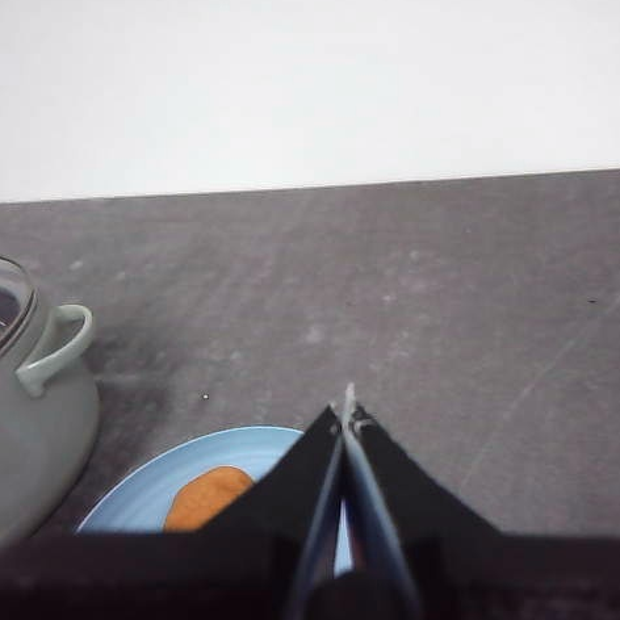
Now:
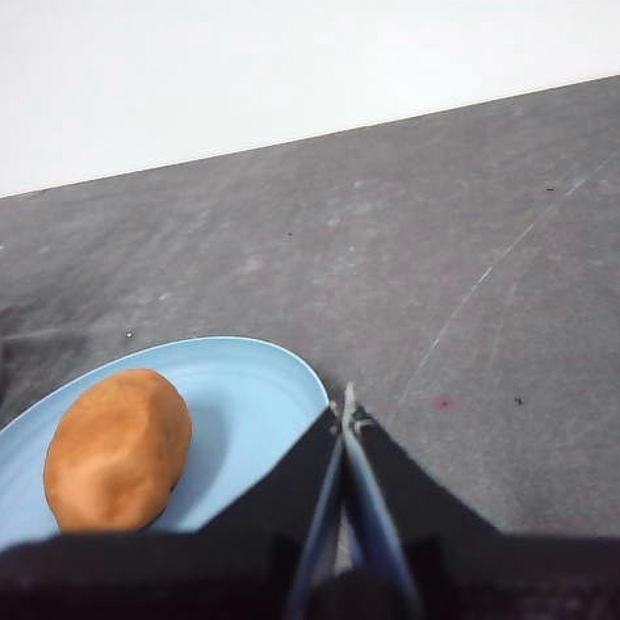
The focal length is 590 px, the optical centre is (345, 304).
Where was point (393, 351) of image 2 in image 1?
[440, 462]
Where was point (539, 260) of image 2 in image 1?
[576, 385]
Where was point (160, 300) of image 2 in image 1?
[232, 360]
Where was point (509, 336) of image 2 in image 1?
[543, 467]
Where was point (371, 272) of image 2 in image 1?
[423, 367]
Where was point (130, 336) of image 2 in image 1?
[206, 398]
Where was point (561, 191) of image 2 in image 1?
[603, 305]
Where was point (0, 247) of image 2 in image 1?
[79, 263]
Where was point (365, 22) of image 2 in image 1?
[436, 89]
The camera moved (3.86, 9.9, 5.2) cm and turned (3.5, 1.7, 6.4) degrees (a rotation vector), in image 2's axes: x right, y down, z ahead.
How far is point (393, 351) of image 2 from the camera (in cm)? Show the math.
Same point in image 1: (440, 462)
Lens distortion: small
Without the rotation = (440, 462) rotated by (-3.5, -1.7, -6.4) degrees = (443, 490)
Disparity in y = 490 − 351 = 139 px
Pixels from centre = 490 − 304 = 186 px
Depth = (focal length × move down − pixels from centre × move ahead) / disparity = (590 × 9.9 − 186 × 5.2) / 139 = (5841 − 967.2) / 139 = 4873.8 / 139 = 35.1 cm
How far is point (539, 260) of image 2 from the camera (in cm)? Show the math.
Same point in image 1: (576, 385)
Lens distortion: small
Without the rotation = (576, 385) rotated by (-3.5, -1.7, -6.4) degrees = (568, 396)
Disparity in y = 396 − 260 = 136 px
Pixels from centre = 396 − 304 = 92 px
Depth = (focal length × move down − pixels from centre × move ahead) / disparity = (590 × 9.9 − 92 × 5.2) / 136 = (5841 − 478.4) / 136 = 5362.6 / 136 = 39.4 cm
